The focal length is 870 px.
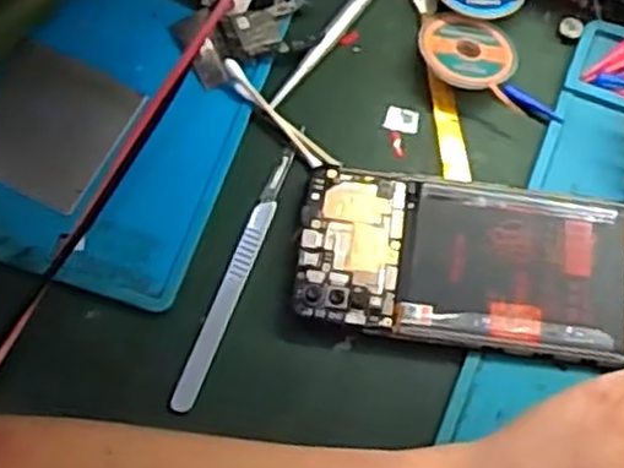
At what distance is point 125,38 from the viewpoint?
16.21 inches

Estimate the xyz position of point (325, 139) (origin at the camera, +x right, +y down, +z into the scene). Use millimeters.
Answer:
(6, -43, 393)

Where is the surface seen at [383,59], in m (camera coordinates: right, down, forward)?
(0.034, -0.082, 0.410)

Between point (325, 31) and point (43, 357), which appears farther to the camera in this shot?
point (325, 31)

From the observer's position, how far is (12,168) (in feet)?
1.284

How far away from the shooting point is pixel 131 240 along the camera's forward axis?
381mm

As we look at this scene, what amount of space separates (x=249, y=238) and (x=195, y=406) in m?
0.076

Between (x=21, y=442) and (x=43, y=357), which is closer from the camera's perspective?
(x=21, y=442)

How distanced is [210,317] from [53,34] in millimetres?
156

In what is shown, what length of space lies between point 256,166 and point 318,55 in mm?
61

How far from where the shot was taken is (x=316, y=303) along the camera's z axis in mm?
359

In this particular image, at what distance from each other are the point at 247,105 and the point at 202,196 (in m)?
0.048

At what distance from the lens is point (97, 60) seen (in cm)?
40.7

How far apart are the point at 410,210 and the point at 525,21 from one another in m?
0.115

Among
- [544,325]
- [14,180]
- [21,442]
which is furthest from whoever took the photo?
[14,180]

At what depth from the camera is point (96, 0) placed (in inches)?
16.27

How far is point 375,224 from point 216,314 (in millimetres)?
78

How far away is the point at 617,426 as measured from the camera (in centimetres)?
28.6

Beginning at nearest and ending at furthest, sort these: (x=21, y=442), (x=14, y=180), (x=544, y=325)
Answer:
(x=21, y=442)
(x=544, y=325)
(x=14, y=180)

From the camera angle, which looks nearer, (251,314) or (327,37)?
(251,314)

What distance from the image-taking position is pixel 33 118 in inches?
15.43

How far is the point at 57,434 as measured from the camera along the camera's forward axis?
0.310 metres

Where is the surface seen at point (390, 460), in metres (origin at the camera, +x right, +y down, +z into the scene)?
(0.027, 0.079, 0.302)
